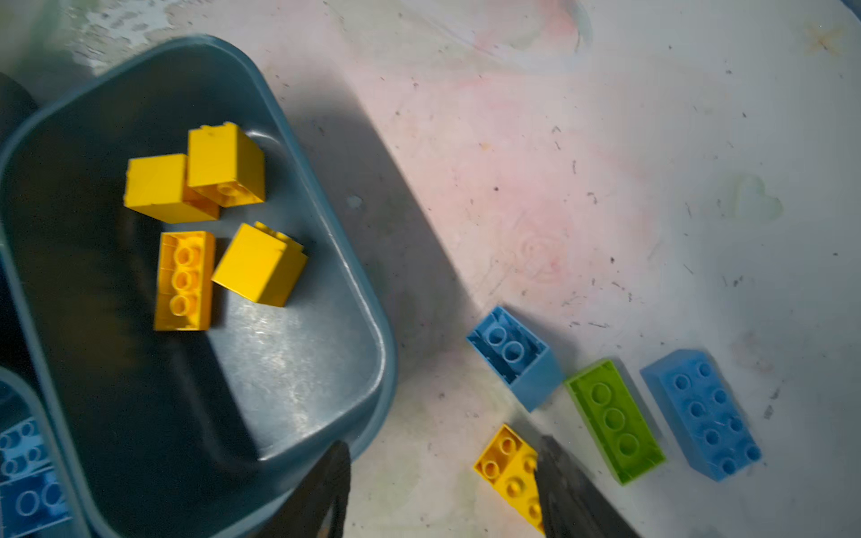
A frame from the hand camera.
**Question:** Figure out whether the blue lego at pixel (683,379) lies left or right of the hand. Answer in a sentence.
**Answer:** The lateral correction needed for the blue lego at pixel (683,379) is to the right.

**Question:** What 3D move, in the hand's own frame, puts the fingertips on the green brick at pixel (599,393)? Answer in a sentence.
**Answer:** Using the gripper's own axes, the move from the fingertips to the green brick at pixel (599,393) is 103 millimetres to the right, 56 millimetres down and 77 millimetres forward.

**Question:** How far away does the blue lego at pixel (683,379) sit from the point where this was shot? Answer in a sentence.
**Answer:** The blue lego at pixel (683,379) has a depth from the camera of 185 millimetres.

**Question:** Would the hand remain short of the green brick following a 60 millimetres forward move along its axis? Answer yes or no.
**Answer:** Yes.

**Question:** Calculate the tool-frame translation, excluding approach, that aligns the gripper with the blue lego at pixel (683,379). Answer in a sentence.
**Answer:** To center the blue lego at pixel (683,379) on the tool axis, the gripper moves 152 millimetres to the right and 46 millimetres down.

